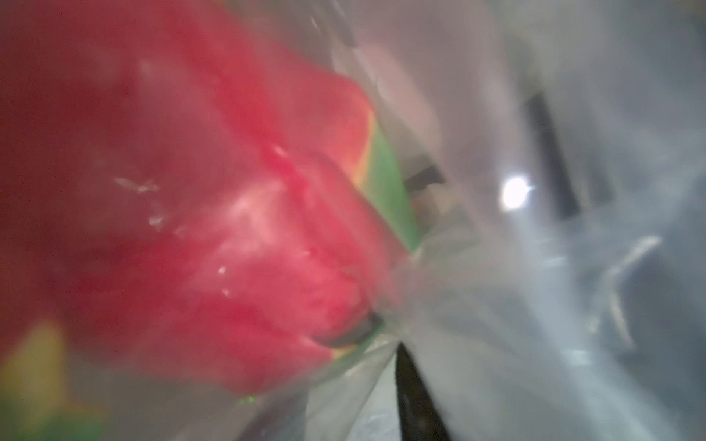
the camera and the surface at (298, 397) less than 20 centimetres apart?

yes

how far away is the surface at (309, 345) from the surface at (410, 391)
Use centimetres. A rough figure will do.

3 centimetres

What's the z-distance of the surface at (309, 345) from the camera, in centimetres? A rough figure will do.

8 centimetres

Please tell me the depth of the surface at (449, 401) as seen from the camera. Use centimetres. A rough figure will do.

9 centimetres

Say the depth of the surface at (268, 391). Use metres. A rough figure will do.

0.08 metres

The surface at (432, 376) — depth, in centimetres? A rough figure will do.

10 centimetres

